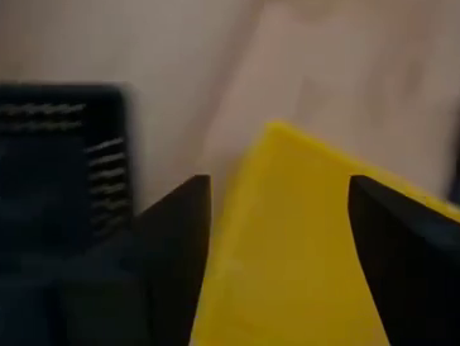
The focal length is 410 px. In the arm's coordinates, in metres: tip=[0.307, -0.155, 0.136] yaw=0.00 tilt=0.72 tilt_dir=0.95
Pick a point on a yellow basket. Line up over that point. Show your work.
Yellow basket: pixel (281, 208)
Spot straight below the gripper: (154, 205)
Gap right in the image ≈ 0.081 m
Gap up in the image ≈ -0.001 m
Image right, in the arm's axes = (cos(yaw), sin(yaw)) = (cos(0.00), sin(0.00)) = (1.000, 0.000)
Image up, in the arm's axes = (-sin(yaw), cos(yaw)) = (0.000, 1.000)
Move = gap right × image right + gap up × image up = 0.081 × (1.000, 0.000) + (-0.001) × (0.000, 1.000) = (0.081, -0.001) m
Target = tip + move = (0.307, -0.155) + (0.081, -0.001) = (0.388, -0.156) m
Distance to move = √(0.081² + (-0.001)²) = 0.081 m
Already lined up (within 0.02 m)? 0.081 ≥ 0.02, so no
